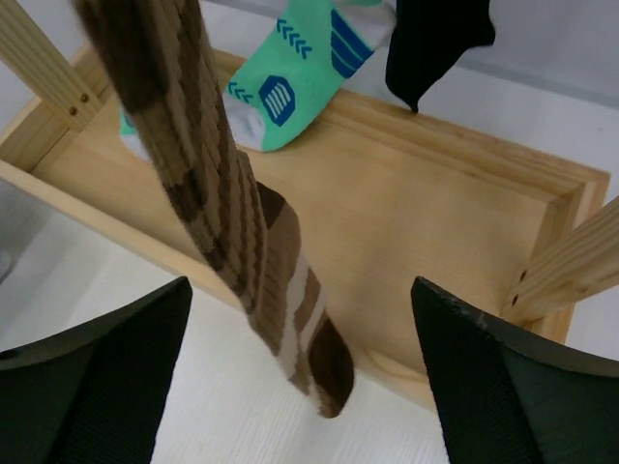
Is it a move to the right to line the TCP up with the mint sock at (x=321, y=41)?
Yes

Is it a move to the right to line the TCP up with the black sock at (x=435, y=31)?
Yes

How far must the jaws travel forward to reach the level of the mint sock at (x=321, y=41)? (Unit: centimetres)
About 26.8 cm, forward only.

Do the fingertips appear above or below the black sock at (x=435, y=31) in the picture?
In the picture, the fingertips are below the black sock at (x=435, y=31).

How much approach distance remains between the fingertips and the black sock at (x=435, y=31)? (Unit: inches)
7.9 in forward.

